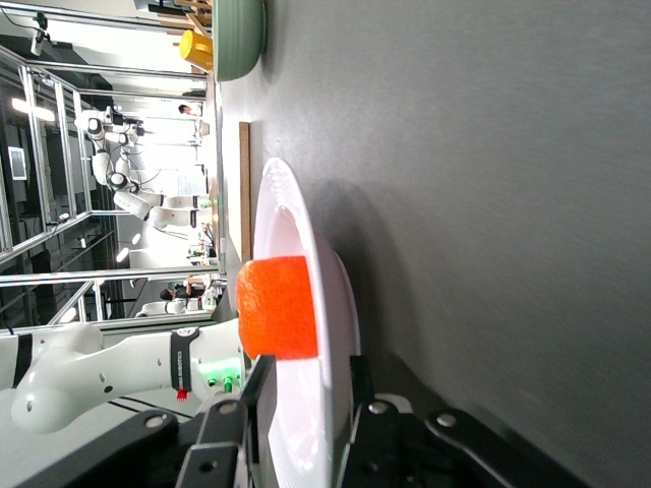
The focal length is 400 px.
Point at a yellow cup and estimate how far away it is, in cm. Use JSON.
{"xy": [195, 46], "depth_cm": 87.2}
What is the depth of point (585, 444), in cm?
8.7
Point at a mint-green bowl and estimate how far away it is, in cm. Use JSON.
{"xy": [238, 19], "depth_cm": 42.3}
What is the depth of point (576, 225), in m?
0.087
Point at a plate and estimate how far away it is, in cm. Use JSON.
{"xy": [308, 431], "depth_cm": 24.5}
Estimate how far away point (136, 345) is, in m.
0.761
